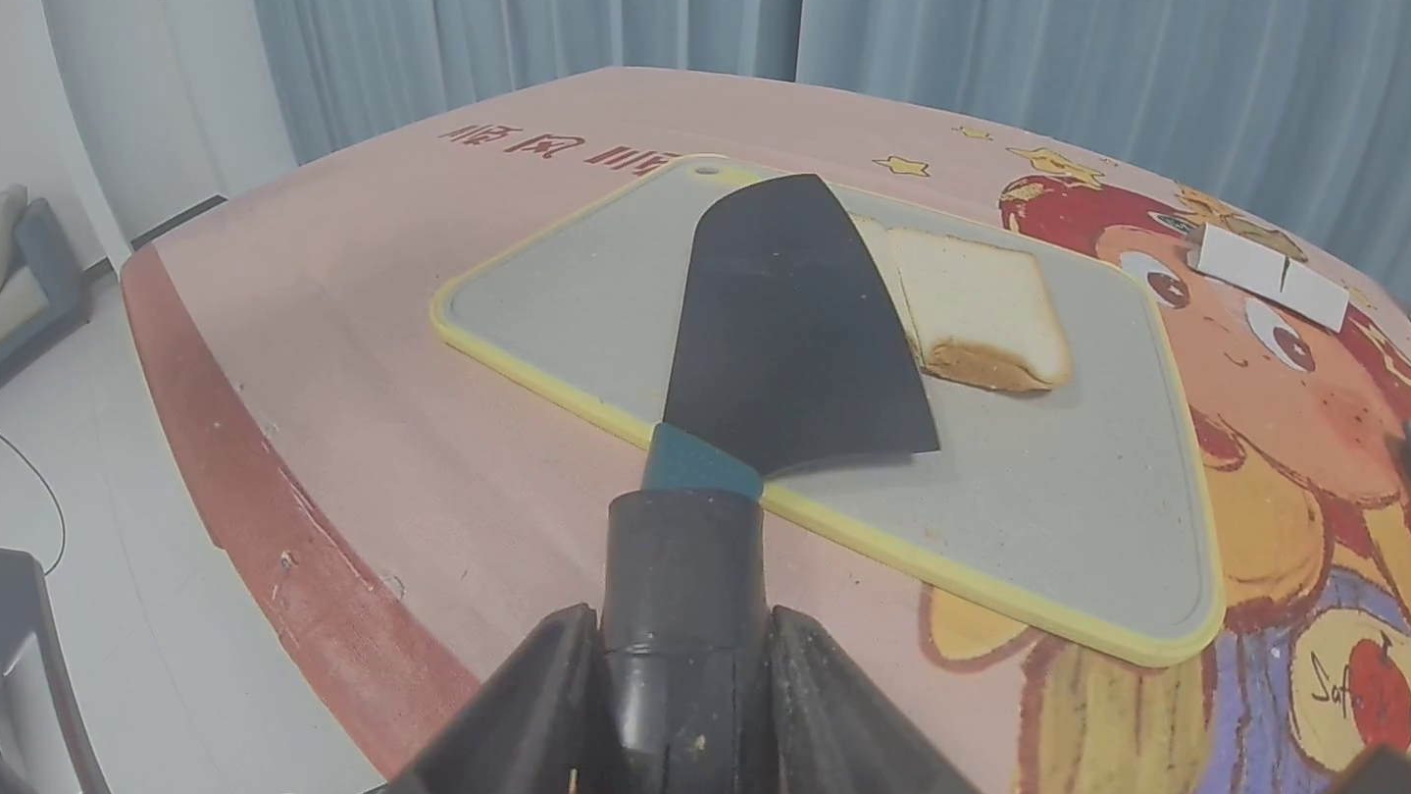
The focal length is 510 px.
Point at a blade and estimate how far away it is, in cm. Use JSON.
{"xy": [791, 368], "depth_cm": 13.3}
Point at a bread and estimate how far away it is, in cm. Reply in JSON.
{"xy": [981, 310], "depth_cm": 15.2}
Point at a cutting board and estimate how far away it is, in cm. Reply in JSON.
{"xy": [1059, 509], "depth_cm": 10.8}
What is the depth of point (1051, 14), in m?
0.645
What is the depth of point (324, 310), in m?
0.184
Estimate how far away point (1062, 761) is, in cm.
6.6
